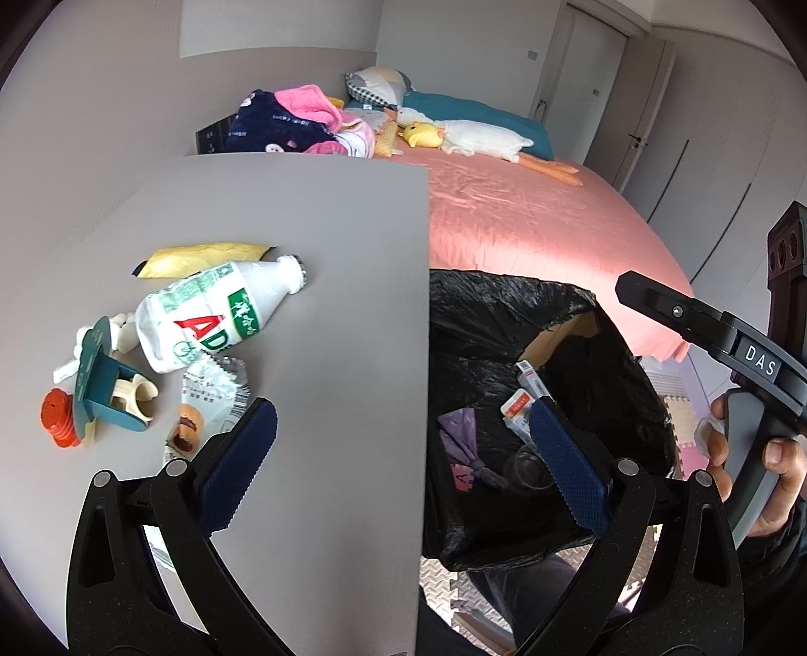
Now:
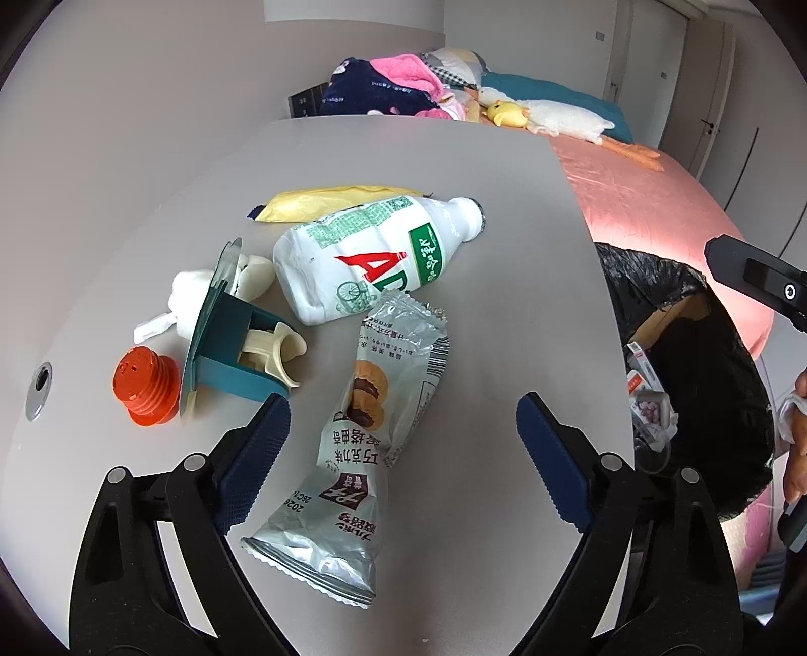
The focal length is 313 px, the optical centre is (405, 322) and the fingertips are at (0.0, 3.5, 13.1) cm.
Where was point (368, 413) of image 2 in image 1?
[189, 441]
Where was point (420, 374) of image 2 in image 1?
[226, 414]
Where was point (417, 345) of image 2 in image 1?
[225, 392]
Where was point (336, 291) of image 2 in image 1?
[172, 349]
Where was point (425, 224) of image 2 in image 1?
[240, 289]
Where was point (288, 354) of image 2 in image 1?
[144, 397]
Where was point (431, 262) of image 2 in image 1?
[247, 320]
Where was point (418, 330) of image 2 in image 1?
[223, 381]
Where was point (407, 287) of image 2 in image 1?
[229, 342]
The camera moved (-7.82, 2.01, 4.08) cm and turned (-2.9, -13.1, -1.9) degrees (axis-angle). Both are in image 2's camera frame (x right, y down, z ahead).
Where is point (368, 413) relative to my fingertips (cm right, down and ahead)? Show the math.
In image 1: (189, 441)
Lens distortion: too large to triangulate
Estimated depth: about 13.0 cm
Right of the camera = (x - centre x) * depth / focal length = (368 - 405) * 13.0 / 313 = -1.5 cm
Down from the camera = (y - centre y) * depth / focal length = (413 - 322) * 13.0 / 313 = 3.8 cm
From the fingertips = (right, down, depth) - fingertips = (-1.5, 3.8, 13.0) - (0.0, 3.5, 13.1) = (-1.5, 0.3, -0.1) cm
Would the fingertips close on that exact spot? yes
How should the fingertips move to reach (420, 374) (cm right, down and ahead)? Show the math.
In image 1: (226, 414)
Lens distortion: too large to triangulate
Estimated depth: about 14.7 cm
Right of the camera = (x - centre x) * depth / focal length = (420 - 405) * 14.7 / 313 = 0.7 cm
Down from the camera = (y - centre y) * depth / focal length = (374 - 322) * 14.7 / 313 = 2.4 cm
From the fingertips = (right, down, depth) - fingertips = (0.7, 2.4, 14.7) - (0.0, 3.5, 13.1) = (0.7, -1.1, 1.6) cm
Would the fingertips close on that exact spot? no
